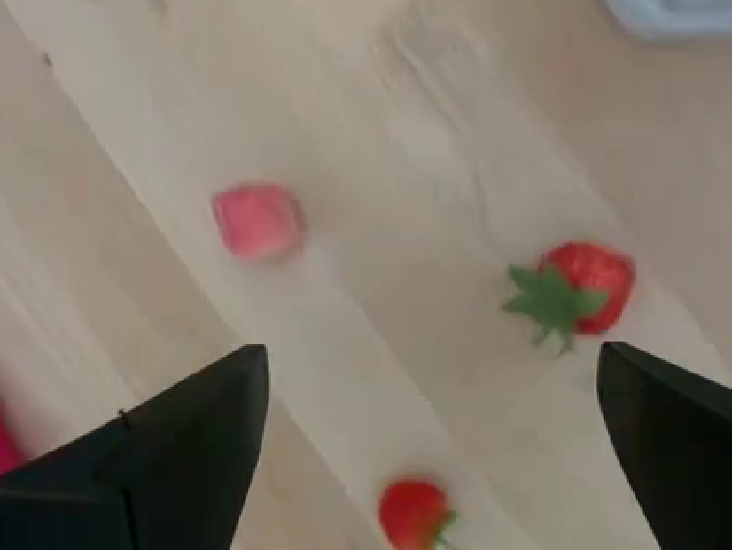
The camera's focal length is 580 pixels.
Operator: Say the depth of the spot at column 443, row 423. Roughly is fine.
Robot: around 21 centimetres
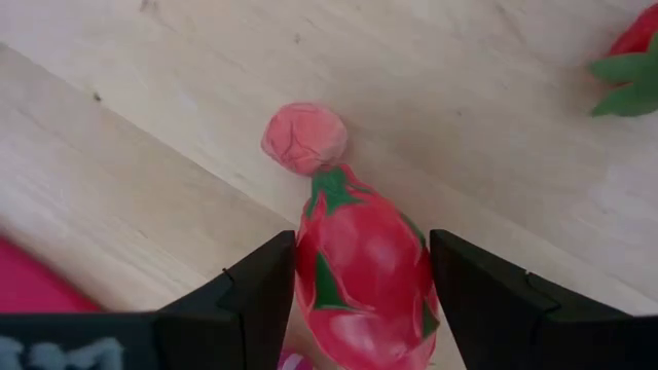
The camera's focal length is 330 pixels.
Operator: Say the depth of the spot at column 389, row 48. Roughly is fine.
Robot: around 12 centimetres
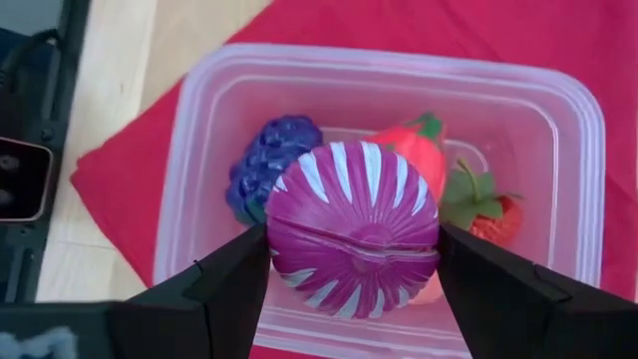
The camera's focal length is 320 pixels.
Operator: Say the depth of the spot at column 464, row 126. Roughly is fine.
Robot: around 17 centimetres
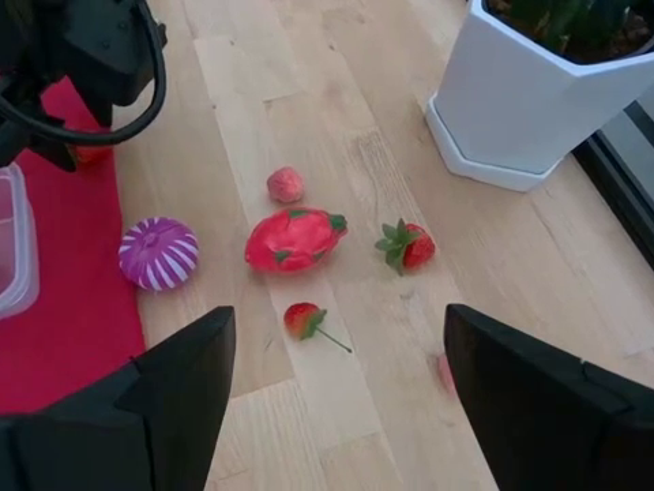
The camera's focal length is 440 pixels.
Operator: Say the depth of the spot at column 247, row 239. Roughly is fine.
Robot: around 35 centimetres
